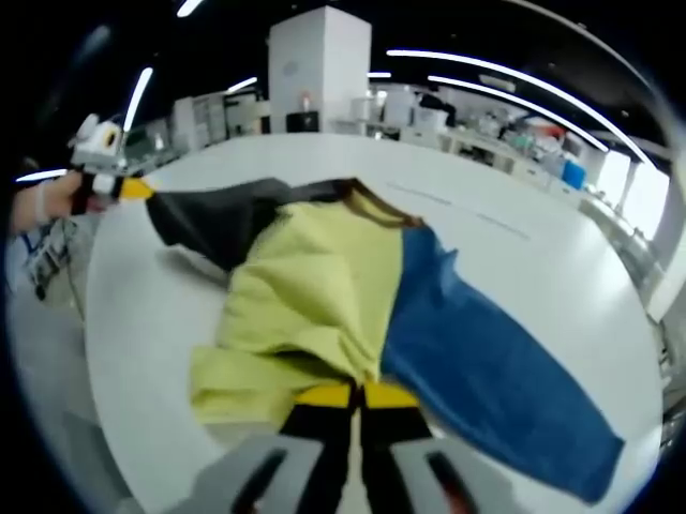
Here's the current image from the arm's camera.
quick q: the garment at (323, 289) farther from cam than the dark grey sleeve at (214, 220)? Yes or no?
No.
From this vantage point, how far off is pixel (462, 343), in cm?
16.2 cm.
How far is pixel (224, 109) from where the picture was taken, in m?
3.752 m.
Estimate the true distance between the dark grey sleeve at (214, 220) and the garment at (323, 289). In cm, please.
15.3 cm.
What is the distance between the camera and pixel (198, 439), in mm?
99 mm.
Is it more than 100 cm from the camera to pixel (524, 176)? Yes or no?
Yes.
